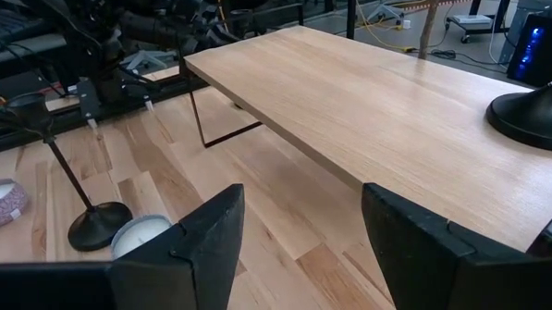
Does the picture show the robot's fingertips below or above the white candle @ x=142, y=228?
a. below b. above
b. above
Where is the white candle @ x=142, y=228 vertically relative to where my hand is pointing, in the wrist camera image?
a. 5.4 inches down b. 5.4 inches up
a. 5.4 inches down
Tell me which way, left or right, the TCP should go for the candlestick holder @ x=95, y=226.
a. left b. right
a. left
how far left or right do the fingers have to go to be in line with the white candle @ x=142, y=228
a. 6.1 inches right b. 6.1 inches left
b. 6.1 inches left
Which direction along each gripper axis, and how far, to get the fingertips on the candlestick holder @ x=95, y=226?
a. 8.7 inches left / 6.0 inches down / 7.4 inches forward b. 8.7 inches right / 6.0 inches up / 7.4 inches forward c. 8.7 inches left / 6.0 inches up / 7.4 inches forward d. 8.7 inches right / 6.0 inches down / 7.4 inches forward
a. 8.7 inches left / 6.0 inches down / 7.4 inches forward
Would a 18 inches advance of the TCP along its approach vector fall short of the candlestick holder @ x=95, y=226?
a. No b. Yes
a. No
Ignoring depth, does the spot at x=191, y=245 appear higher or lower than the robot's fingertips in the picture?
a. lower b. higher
a. lower
